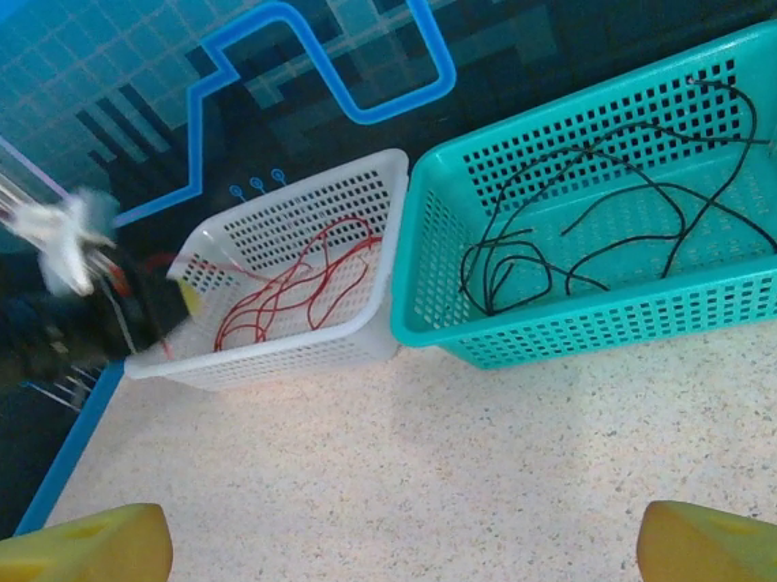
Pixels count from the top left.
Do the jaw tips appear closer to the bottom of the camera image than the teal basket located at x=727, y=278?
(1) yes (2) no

1

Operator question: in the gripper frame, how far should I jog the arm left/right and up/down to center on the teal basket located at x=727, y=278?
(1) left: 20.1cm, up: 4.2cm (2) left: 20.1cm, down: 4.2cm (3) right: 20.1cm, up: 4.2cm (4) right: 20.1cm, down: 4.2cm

4

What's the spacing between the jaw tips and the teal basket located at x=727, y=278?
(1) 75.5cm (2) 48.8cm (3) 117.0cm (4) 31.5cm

4

